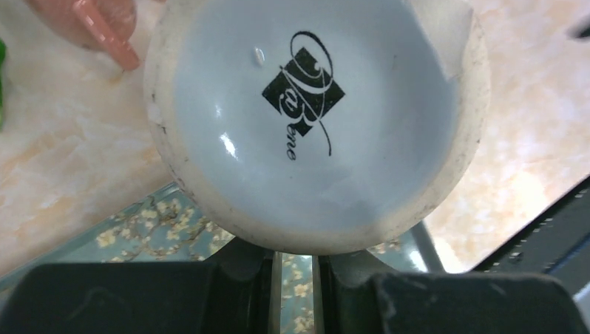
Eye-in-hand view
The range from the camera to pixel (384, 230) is 7.4 cm.
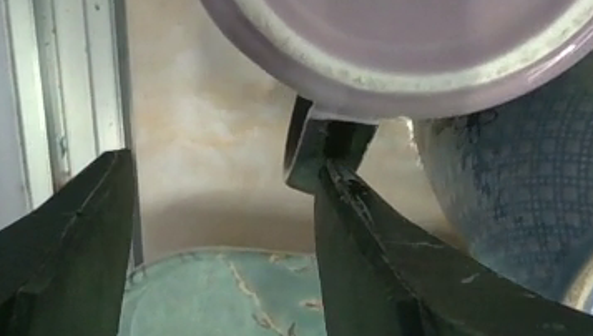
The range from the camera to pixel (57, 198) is 11.5 cm.
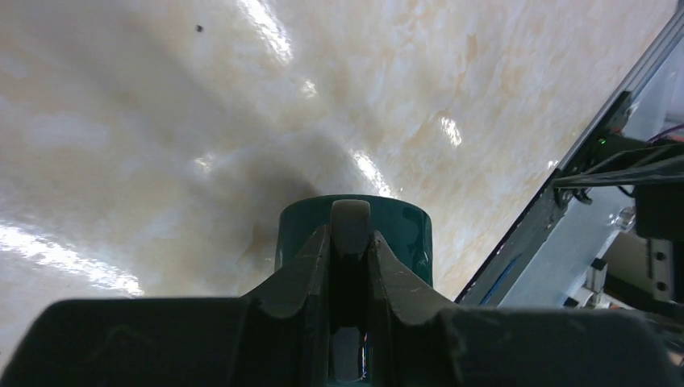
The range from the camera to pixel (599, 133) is 50.8 cm.
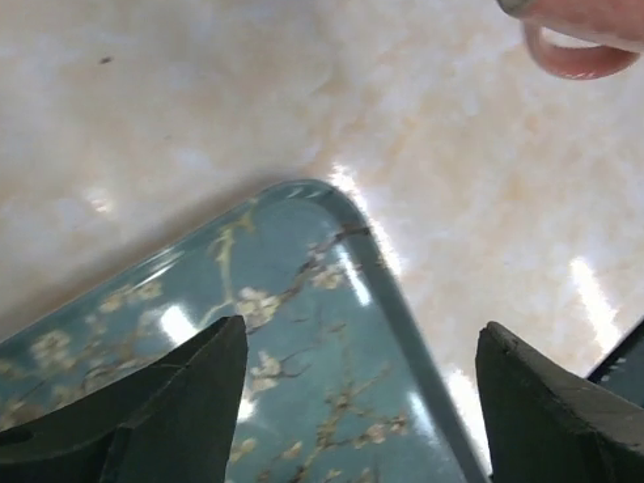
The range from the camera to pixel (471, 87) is 37.3 cm.
